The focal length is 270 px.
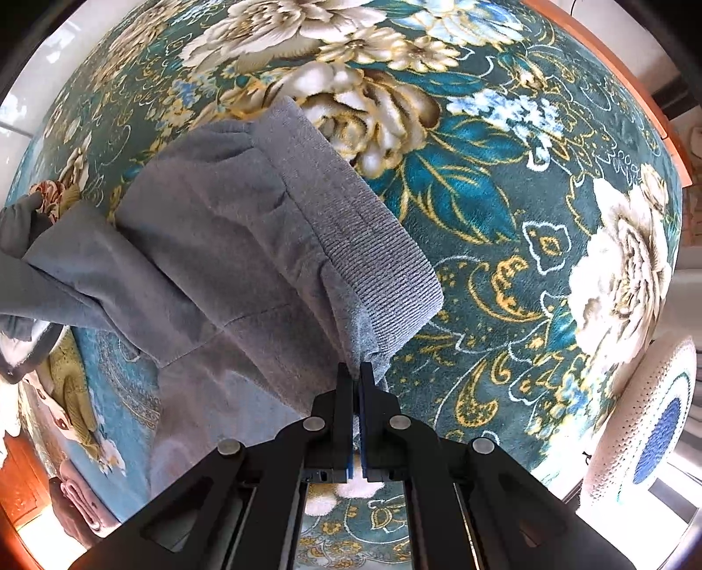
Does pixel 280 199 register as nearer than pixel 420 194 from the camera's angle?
Yes

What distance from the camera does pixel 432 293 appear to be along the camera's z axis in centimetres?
13.0

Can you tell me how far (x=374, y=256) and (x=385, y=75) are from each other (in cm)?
20.7

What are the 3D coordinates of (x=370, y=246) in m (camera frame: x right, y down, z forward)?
(0.009, -0.026, 0.129)

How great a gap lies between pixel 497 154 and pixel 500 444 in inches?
10.20

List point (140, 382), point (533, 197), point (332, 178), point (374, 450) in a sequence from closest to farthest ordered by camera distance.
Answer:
1. point (374, 450)
2. point (332, 178)
3. point (533, 197)
4. point (140, 382)

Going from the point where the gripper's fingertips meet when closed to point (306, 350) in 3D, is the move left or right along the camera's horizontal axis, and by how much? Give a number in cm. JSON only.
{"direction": "left", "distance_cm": 2.6}

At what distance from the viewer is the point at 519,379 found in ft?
0.62

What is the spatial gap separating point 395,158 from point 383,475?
8.20 inches

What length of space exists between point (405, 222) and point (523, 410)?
194mm

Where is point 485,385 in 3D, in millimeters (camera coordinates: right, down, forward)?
(108, 69, 191)

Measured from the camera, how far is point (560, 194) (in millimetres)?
177

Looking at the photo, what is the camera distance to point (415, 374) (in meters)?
0.20

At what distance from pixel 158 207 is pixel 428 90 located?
25.3 cm

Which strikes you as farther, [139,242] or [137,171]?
[137,171]

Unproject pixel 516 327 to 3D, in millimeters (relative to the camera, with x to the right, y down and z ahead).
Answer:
(133, 23, 187)

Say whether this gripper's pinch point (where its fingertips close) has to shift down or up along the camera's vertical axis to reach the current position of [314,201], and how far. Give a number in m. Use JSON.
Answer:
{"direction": "up", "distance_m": 0.090}

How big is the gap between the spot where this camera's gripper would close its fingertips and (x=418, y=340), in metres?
0.08

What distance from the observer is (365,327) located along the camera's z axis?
123mm

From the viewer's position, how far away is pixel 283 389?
149 mm

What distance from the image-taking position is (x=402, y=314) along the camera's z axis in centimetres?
12.8

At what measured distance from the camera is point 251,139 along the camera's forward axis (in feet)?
0.52

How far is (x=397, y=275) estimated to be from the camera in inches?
4.96

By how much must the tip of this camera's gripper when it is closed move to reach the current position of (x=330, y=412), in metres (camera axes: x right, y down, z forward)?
(-0.008, 0.003, -0.041)

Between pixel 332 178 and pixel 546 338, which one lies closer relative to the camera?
pixel 332 178

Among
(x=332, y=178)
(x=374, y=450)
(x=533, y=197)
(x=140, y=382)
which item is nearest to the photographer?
(x=374, y=450)

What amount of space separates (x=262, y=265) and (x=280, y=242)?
0.02m
